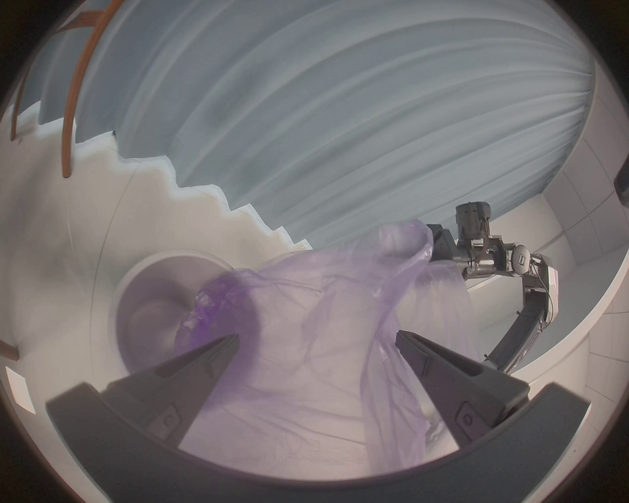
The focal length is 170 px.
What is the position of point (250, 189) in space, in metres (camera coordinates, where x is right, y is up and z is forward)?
(-0.217, 0.210, 0.526)

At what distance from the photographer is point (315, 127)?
407mm

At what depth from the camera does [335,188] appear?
61.3 cm

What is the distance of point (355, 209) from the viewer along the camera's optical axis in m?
0.75

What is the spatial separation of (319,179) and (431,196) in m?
0.65

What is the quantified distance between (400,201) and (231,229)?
80.2cm

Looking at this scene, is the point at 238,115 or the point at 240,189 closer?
the point at 238,115

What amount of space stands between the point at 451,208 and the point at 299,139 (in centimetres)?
104.0

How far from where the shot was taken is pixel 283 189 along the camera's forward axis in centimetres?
62.1

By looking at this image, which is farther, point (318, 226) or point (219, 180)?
point (318, 226)

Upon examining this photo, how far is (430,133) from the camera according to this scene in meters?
0.44

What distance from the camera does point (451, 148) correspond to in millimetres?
500

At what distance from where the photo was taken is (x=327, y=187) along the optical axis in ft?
2.01

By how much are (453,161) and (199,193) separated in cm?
103.2

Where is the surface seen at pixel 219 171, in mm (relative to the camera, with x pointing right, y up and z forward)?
(-320, 271, 490)

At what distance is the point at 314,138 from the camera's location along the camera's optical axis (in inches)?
16.62

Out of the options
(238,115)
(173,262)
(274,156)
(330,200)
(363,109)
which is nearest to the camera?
(173,262)

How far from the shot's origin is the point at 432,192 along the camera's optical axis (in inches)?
29.83

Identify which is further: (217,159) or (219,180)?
(219,180)

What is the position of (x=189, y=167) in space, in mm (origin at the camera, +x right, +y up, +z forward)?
(-353, 237, 379)

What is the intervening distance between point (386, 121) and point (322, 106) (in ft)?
0.74

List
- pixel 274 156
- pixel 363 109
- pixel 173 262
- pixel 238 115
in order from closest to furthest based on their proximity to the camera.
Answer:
pixel 173 262 → pixel 238 115 → pixel 363 109 → pixel 274 156

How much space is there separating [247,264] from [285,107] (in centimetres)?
53.0
